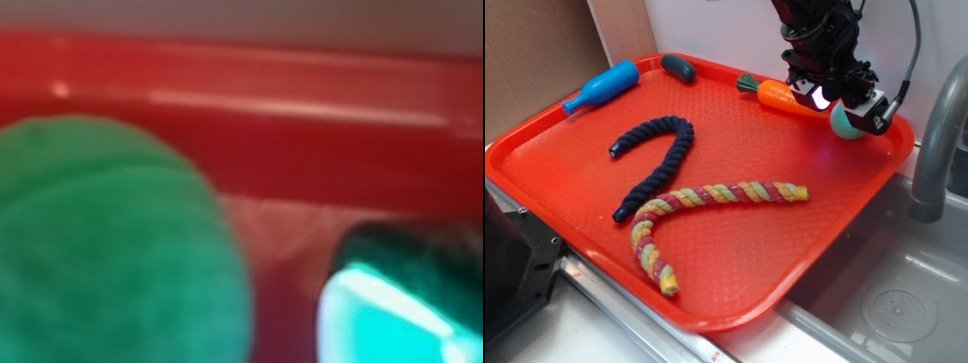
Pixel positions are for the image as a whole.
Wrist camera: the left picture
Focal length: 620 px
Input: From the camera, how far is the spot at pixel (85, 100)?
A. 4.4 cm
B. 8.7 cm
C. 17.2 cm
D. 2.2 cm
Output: B
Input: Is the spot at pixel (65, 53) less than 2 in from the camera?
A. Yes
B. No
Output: B
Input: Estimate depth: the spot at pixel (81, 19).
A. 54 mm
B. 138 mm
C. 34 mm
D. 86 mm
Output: D
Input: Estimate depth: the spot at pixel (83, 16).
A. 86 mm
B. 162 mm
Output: A
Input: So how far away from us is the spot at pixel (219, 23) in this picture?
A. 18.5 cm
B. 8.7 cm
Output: B
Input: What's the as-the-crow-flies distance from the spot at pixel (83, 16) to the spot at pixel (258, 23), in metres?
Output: 0.025 m.
